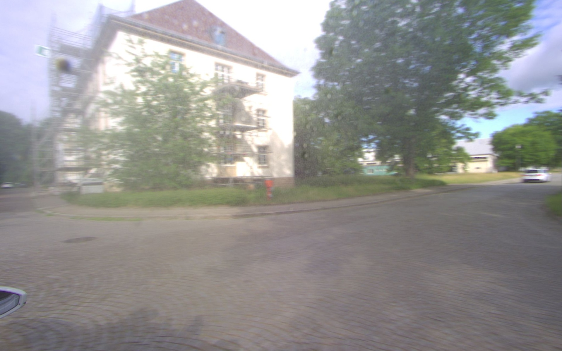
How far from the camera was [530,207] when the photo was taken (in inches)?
455

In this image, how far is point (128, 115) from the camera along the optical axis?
57.2 feet

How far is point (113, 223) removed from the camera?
9.71m

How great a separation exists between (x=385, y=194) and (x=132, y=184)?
50.9 feet

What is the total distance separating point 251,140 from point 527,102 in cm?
2161

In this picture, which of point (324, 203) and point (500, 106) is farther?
point (500, 106)

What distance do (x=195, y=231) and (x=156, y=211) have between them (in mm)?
5547

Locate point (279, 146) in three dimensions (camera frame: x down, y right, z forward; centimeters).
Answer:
(-344, -19, 3022)

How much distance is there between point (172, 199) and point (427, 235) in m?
10.7

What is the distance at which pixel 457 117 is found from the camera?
27.1 meters

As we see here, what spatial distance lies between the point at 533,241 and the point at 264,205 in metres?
9.67

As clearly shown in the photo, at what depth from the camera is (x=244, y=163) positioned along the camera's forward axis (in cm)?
2732

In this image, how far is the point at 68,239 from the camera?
7042 mm

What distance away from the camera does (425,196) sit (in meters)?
17.9

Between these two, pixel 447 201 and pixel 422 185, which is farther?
pixel 422 185

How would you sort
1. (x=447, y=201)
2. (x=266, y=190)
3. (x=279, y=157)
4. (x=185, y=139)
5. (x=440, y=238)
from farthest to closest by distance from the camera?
(x=279, y=157), (x=185, y=139), (x=266, y=190), (x=447, y=201), (x=440, y=238)

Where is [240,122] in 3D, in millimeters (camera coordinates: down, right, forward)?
(-5294, -3821, 27000)

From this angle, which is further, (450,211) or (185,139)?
(185,139)

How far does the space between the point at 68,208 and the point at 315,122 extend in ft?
56.6

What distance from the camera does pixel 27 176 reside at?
75133 mm

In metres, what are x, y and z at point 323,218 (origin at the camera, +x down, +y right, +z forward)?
(1.19, 1.40, 9.51)

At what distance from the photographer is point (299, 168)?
4660cm

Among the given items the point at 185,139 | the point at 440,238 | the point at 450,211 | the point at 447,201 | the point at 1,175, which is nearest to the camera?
the point at 440,238
